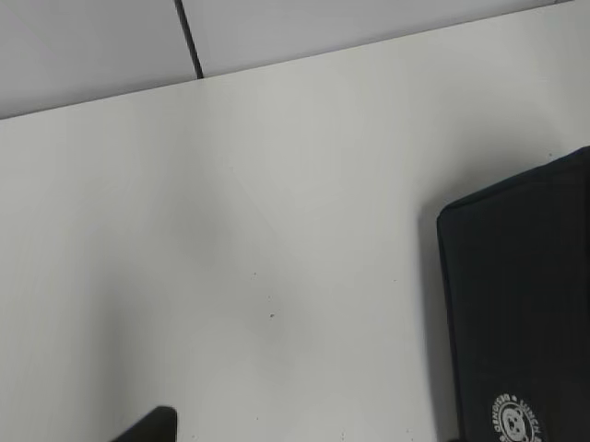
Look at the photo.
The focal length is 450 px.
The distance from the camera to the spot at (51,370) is 0.397 m.
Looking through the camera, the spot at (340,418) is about 0.386 m away.
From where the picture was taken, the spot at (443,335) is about 0.411 m away.
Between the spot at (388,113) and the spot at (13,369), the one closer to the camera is the spot at (13,369).
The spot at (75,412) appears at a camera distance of 0.386 m.
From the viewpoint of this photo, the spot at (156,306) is 0.417 m away.
